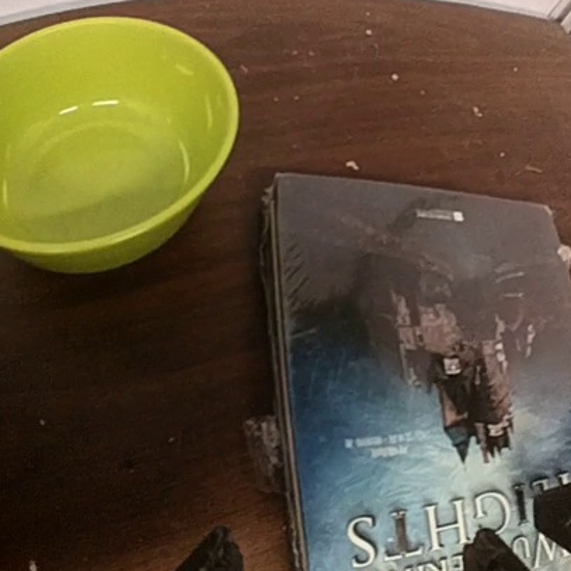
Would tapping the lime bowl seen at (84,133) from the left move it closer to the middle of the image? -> yes
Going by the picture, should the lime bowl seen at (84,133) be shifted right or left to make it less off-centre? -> right
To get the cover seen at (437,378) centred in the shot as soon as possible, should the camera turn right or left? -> right
